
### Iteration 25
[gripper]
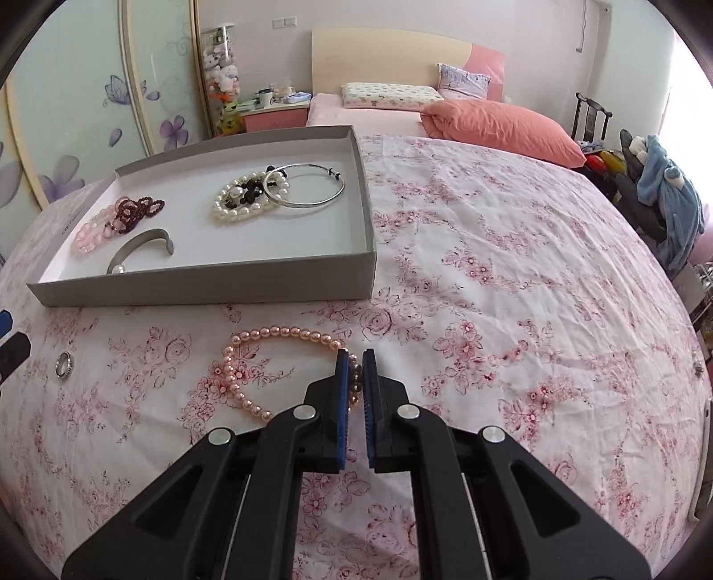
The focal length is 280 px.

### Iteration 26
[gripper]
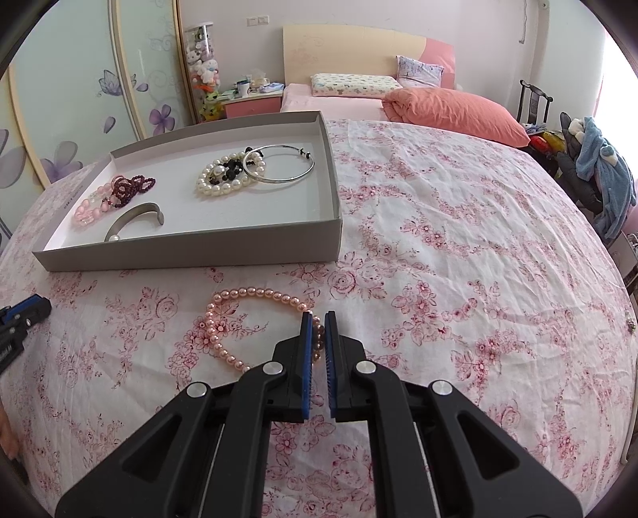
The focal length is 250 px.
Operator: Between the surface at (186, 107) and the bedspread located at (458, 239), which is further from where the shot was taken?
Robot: surface at (186, 107)
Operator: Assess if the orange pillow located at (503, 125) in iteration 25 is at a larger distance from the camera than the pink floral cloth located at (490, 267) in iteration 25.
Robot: yes
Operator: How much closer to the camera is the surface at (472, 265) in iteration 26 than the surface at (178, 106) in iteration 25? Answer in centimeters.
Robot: 109.7
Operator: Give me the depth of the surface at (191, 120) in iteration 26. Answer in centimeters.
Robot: 178.5
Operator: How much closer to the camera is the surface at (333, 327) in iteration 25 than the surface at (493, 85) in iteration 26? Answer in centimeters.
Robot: 141.5
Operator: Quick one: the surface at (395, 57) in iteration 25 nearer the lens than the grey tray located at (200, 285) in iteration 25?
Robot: no
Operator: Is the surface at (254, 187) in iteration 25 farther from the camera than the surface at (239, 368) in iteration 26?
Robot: yes
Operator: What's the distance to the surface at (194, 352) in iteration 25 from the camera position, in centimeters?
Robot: 12.9
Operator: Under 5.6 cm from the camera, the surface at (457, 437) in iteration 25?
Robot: no
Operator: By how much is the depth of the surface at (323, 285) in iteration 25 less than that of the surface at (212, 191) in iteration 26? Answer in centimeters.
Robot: 6.0
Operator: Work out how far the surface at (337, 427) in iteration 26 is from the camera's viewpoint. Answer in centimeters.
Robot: 9.4
